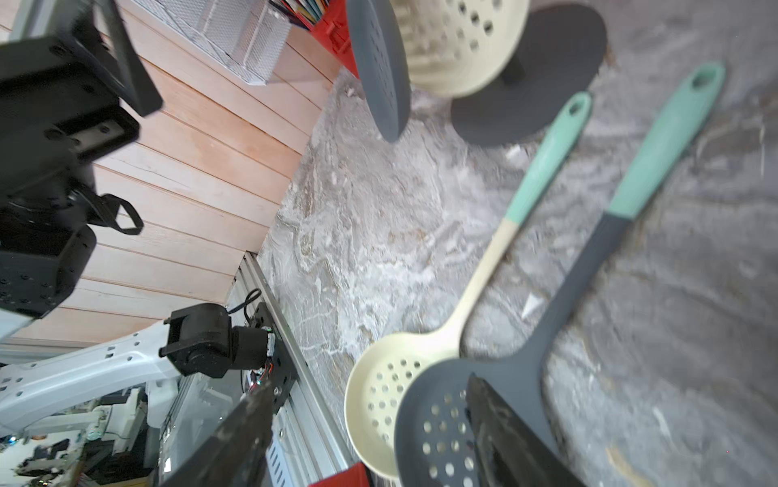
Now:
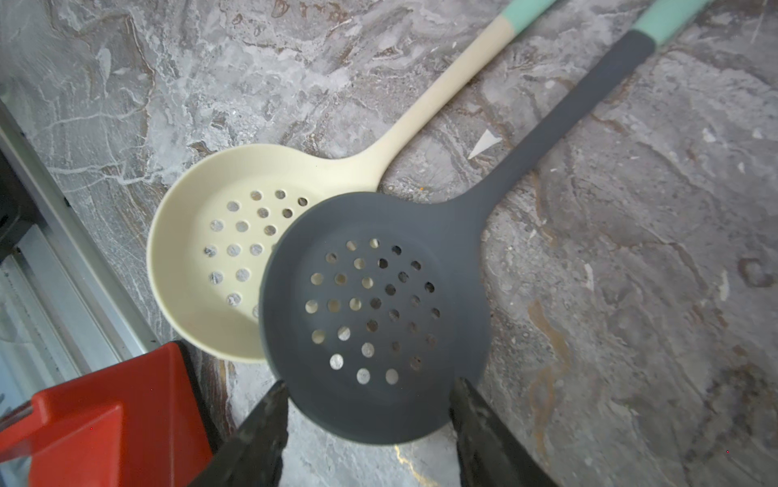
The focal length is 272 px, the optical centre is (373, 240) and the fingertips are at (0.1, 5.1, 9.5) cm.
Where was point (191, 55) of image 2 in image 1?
[353, 274]
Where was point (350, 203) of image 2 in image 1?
[441, 370]
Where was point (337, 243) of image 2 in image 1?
[437, 398]
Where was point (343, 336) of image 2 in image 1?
[449, 471]
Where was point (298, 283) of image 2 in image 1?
[416, 432]
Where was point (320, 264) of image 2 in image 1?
[428, 415]
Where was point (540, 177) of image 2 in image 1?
[583, 328]
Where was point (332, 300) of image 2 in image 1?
[439, 443]
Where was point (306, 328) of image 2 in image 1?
[425, 466]
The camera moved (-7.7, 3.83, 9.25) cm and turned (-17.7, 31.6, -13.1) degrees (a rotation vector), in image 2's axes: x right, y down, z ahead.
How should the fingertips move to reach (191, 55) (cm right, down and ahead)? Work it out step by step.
In image 1: (353, 274)
Lens distortion: small, but non-square pixels can throw off triangulation
Depth by eye ~ 20.8 cm
Right of the camera ~ -13.9 cm
Down from the camera ~ -13.2 cm
Offset = (right, down, depth) - fingertips = (-13.9, -13.2, 20.8) - (0.1, 5.1, 9.5) = (-14.0, -18.3, 11.3) cm
If I closed now, would that point be between the fingertips? no
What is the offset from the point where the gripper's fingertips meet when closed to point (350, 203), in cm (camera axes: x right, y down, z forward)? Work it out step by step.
In image 1: (441, 370)
Lens distortion: small
With the camera's turn undone = (441, 370) rotated by (17.7, -31.6, 13.1) degrees = (267, 273)
Shift in x = 267 - 350 = -83 px
Pixels from centre = 267 - 373 = -106 px
Depth = (focal length * move right - pixels from centre * move ahead) / shift = (272 * (-7.7) - (-106) * 9.25) / (-83) = (-2094.4 - (-980.5)) / (-83) = -1113.9 / (-83) = 13.4 cm
Right of the camera = (x - centre x) * depth / focal length = (350 - 373) * 13.4 / 272 = -1.1 cm
Down from the camera = (y - centre y) * depth / focal length = (203 - 240) * 13.4 / 272 = -1.8 cm
Offset = (right, down, depth) - fingertips = (-1.1, -1.8, 13.4) - (0.1, 5.1, 9.5) = (-1.2, -6.9, 3.9) cm
If I closed now, would that point be between the fingertips? no
